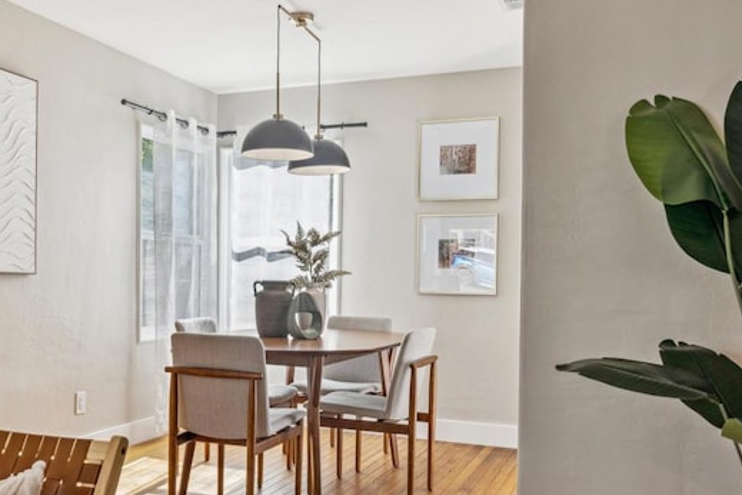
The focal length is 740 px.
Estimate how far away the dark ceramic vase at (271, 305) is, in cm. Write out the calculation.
Opposite edges: (273, 280), (273, 337)
Actual span ≈ 30.9 cm
Apparent span = 337 - 280 = 57 px
Depth = focal length × actual span / apparent span = 740 × 30.9 / 57 = 401.2 cm
